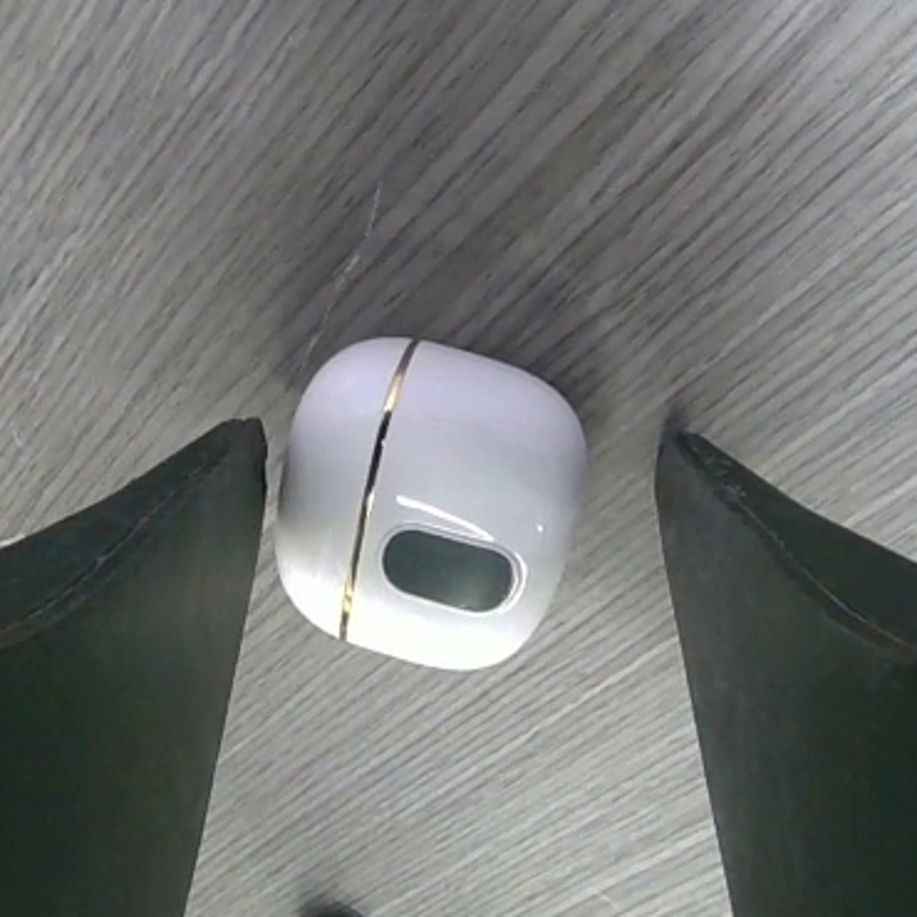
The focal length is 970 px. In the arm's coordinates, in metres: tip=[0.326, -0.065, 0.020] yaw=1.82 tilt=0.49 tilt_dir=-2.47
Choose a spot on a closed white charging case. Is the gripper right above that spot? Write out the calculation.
Closed white charging case: at (434, 536)
Going straight down, the gripper lands at: (456, 452)
Offset right in the image ≈ 0.001 m
Offset up in the image ≈ -0.004 m
Image right, in the arm's axes = (cos(yaw), sin(yaw)) = (cos(1.82), sin(1.82)) = (-0.247, 0.969)
Image up, in the arm's axes = (-sin(yaw), cos(yaw)) = (-0.969, -0.247)
Move = offset right × image right + offset up × image up = 0.001 × (-0.247, 0.969) + (-0.004) × (-0.969, -0.247) = (0.004, 0.002) m
New position = tip + move = (0.326, -0.065) + (0.004, 0.002) = (0.330, -0.063) m
Length of the move = √(0.004² + 0.002²) = 0.004 m
Lined up (within 0.02 m)? 0.004 < 0.02, so yes
